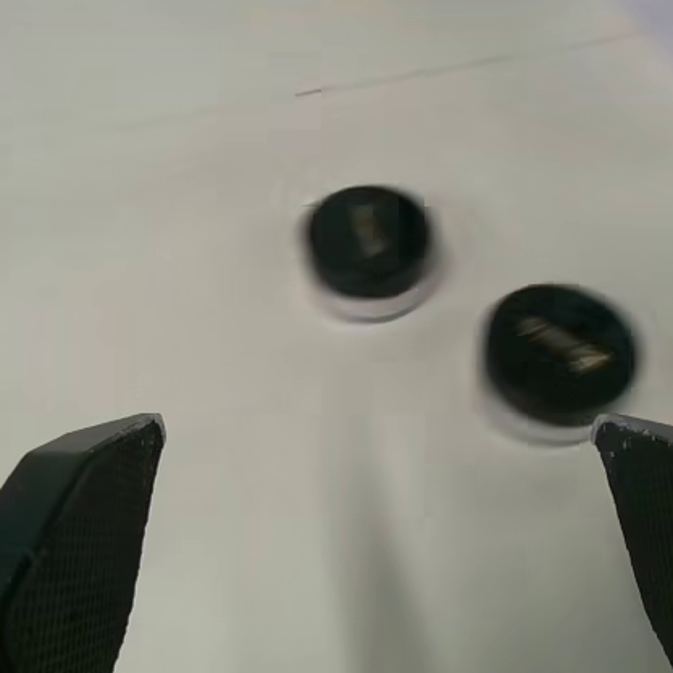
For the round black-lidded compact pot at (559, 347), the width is 4.8 cm.
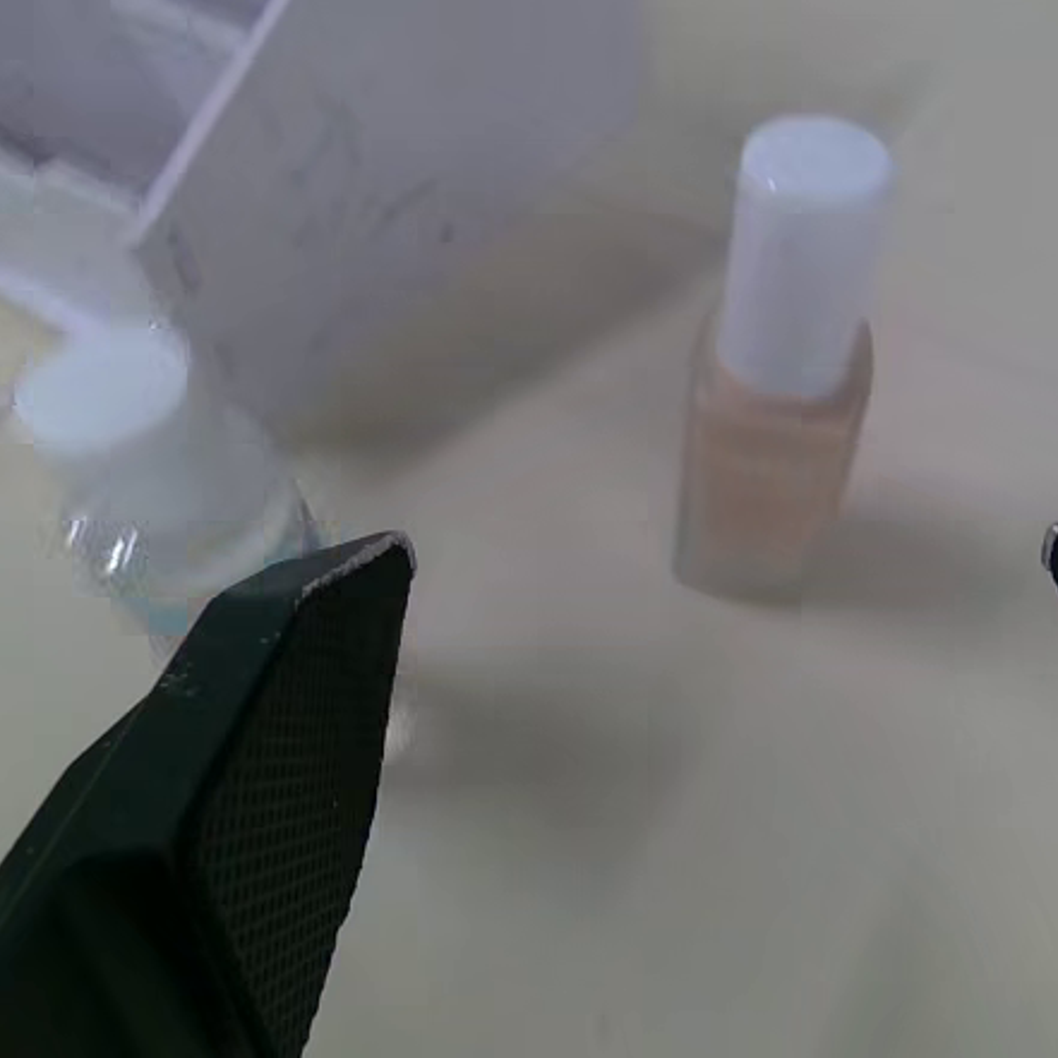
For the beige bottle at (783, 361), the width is 3.2 cm.
